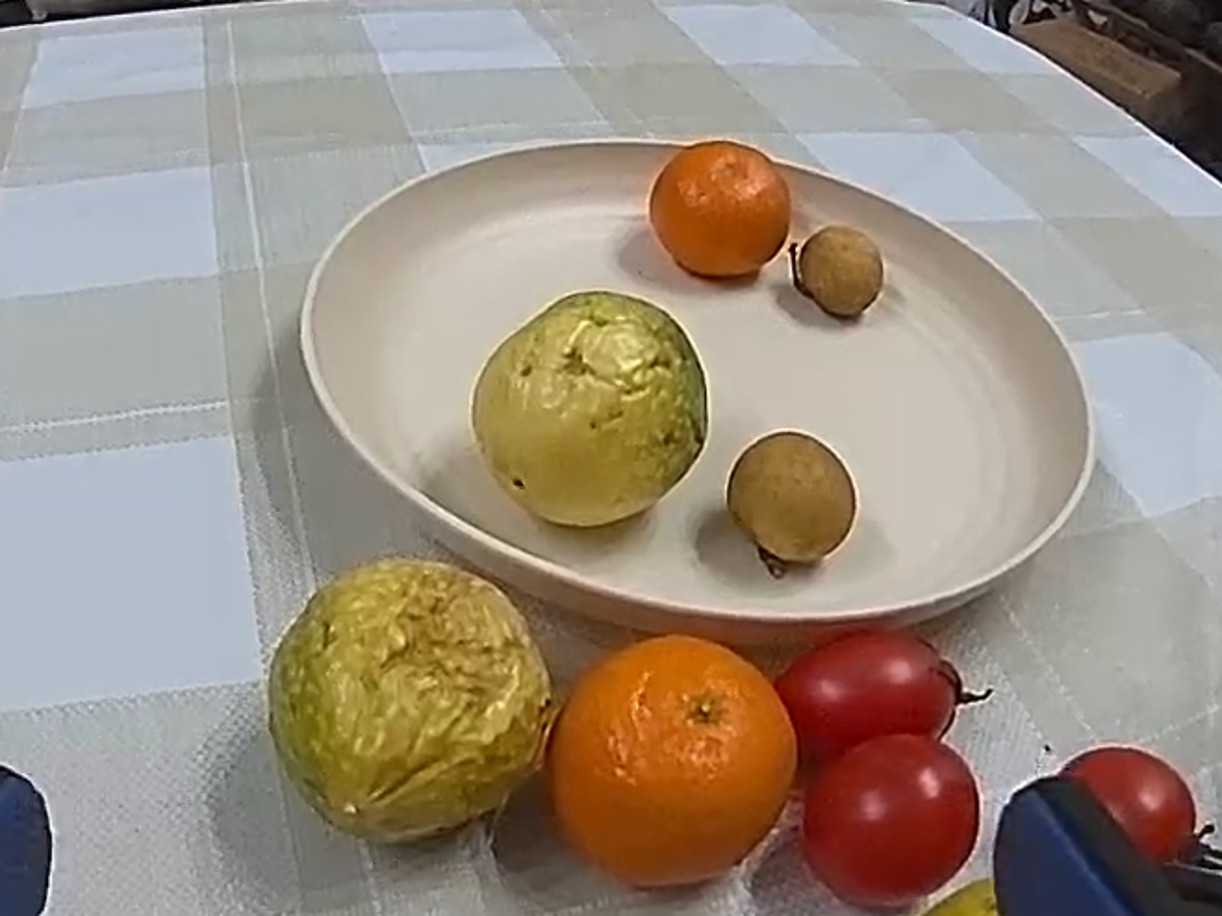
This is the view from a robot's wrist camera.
Prompt: If you had to point to where the cream plate seen at (996,379) is, would you point right or left of centre?
Response: right

Prompt: Were the photo printed and hung upside down on a wall, which of the wrinkled guava seen at (407,698) or the yellow-green guava seen at (592,407) would be seen nearer the ceiling?
Response: the wrinkled guava

Prompt: Turn this picture through a half turn: is the cream plate seen at (996,379) then on the left or right of it?
Response: left

Prompt: In pixel coordinates where y counts downward from the top row, which of the yellow-green guava seen at (592,407) or the wrinkled guava seen at (407,698) has the larger y value?
Response: the wrinkled guava

